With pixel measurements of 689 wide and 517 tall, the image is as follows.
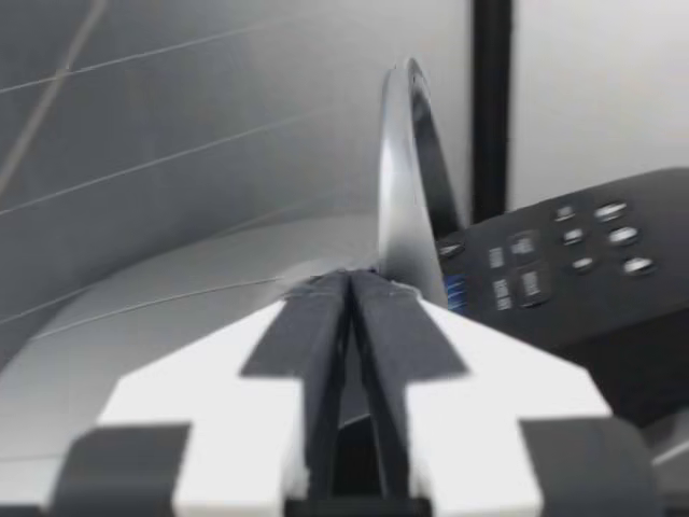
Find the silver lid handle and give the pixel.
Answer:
[404, 163]

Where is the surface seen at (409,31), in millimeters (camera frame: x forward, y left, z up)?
(362, -23, 117)

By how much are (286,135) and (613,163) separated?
0.874 feet

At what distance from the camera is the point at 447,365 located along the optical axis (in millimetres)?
73

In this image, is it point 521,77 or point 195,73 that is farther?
point 521,77

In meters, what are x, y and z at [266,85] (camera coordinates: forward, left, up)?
(0.327, 0.047, 0.080)

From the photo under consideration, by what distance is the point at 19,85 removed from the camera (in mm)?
264

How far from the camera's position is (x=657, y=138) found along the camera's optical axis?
509 millimetres

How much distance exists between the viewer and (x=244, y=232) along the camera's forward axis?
0.358 meters

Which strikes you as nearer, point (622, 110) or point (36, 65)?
point (36, 65)

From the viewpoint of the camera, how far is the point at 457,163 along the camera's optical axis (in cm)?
42.3

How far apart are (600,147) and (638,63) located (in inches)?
2.39

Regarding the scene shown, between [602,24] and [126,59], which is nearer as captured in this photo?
[126,59]

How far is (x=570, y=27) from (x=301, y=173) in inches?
7.58

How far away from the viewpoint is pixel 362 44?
1.146 feet

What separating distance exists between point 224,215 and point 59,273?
8.1 cm

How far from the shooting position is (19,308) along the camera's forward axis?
0.999 feet

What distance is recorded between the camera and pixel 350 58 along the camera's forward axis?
13.73 inches
